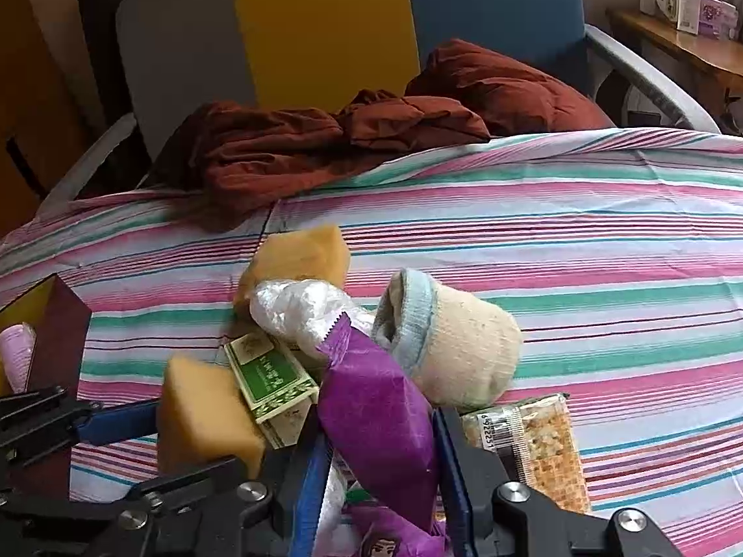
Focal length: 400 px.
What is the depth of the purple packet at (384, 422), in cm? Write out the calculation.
Actual size ~ 2.8 cm
Opposite edges: (340, 454), (423, 396)
Size in the image = sqrt((423 - 340)**2 + (454 - 396)**2) = 101 px
Distance = focal length * actual size / size in the image = 400 * 2.8 / 101 = 11.1 cm
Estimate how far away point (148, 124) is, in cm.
86.2
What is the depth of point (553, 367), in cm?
20.9
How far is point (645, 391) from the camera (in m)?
0.187
